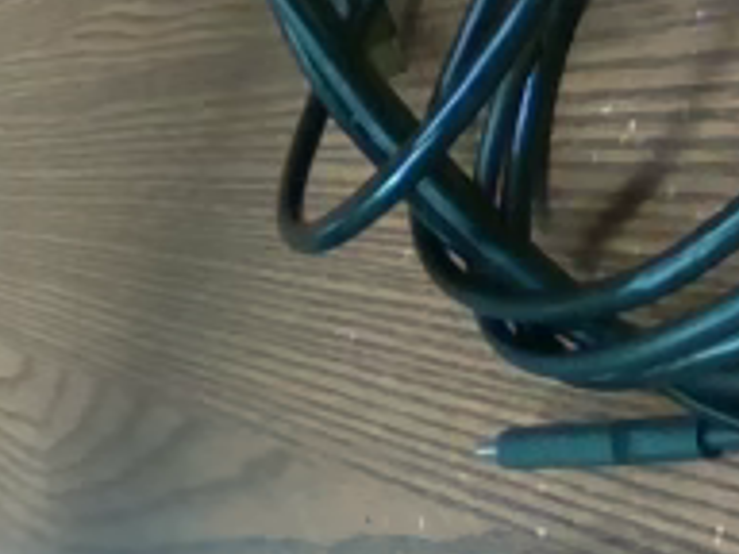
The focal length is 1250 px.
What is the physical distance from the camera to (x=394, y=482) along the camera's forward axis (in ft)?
0.805

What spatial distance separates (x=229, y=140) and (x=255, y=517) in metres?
0.091

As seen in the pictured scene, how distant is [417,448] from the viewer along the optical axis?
9.44 inches

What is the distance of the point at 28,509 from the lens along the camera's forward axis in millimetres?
427

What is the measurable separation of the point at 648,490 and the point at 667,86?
5.9 centimetres

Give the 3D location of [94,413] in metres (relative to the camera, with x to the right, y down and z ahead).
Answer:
(-0.085, 0.042, 0.378)

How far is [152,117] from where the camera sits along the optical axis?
0.343 meters

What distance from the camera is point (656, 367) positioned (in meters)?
0.163

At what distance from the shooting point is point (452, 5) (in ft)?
0.764

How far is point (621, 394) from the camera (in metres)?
0.196

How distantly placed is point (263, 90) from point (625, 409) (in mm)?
130

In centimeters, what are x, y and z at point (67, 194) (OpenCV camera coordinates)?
(-9.9, -2.7, 39.9)

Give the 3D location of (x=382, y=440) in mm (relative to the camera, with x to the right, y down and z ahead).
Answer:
(2, 32, 248)

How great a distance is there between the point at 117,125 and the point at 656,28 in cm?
20.8

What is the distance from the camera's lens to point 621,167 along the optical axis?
198 mm

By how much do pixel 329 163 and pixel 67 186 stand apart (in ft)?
0.525

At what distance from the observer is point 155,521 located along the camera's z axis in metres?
0.338

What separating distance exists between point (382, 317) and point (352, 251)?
17 mm
